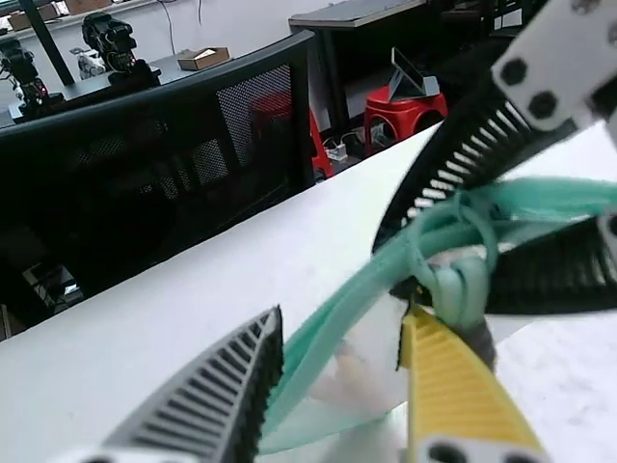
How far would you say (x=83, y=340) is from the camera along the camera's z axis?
0.405 metres

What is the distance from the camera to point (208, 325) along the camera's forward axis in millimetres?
392

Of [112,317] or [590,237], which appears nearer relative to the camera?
[590,237]

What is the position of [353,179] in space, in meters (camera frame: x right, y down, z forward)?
(0.070, -0.059, 0.552)

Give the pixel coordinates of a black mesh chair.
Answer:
(146, 163)

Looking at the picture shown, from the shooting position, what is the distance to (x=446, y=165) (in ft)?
0.401

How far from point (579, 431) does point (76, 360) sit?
388 mm

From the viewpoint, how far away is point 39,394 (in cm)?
36.4

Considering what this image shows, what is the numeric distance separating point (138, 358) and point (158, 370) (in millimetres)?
27

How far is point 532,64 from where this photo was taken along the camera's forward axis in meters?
0.096

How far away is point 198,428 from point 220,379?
0.013m

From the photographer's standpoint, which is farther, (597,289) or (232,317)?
(232,317)

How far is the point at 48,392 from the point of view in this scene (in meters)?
0.364

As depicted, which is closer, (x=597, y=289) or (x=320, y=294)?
(x=597, y=289)

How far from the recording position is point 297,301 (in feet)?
1.300

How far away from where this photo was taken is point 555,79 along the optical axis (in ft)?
0.306

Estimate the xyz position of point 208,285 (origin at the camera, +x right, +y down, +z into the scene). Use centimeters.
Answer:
(-8.9, 5.8, 43.5)

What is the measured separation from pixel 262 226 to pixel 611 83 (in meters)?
0.426
